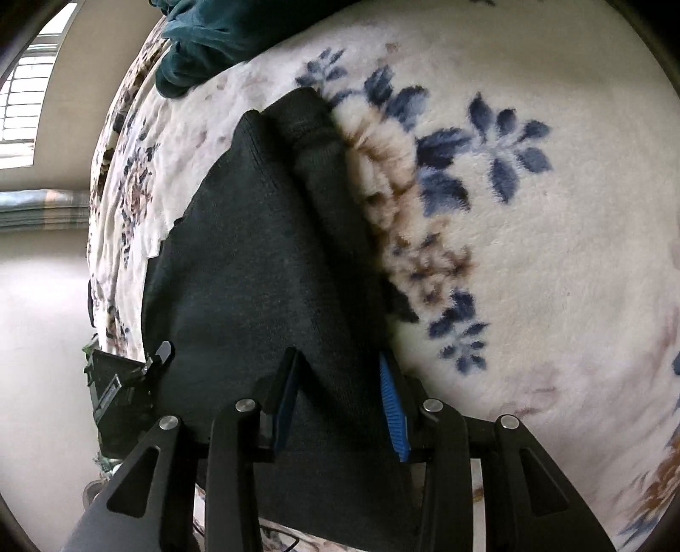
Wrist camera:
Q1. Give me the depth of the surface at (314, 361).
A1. 121 mm

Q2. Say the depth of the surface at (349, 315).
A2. 125 mm

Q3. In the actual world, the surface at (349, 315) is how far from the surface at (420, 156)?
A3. 92 mm

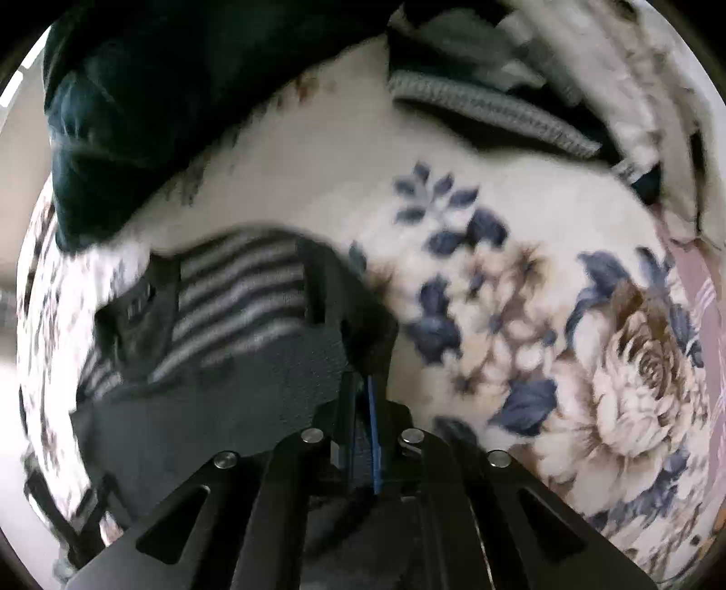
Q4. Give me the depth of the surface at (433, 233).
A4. 186 mm

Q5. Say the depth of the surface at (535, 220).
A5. 174 mm

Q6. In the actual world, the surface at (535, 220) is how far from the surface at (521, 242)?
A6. 24 mm

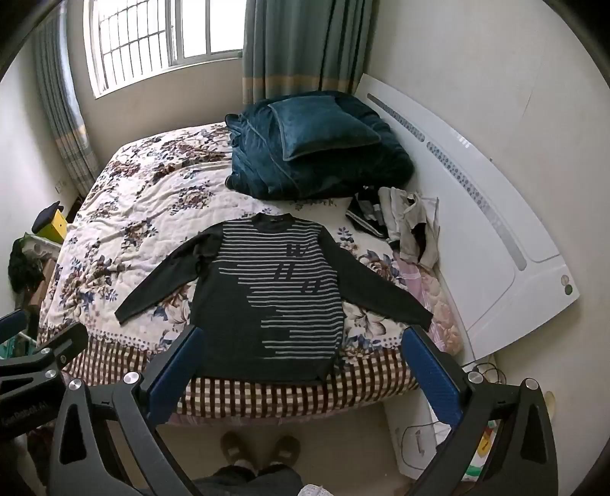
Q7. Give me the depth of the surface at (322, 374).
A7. 642 mm

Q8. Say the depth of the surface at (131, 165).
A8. 1195 mm

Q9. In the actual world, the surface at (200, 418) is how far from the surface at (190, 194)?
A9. 989 mm

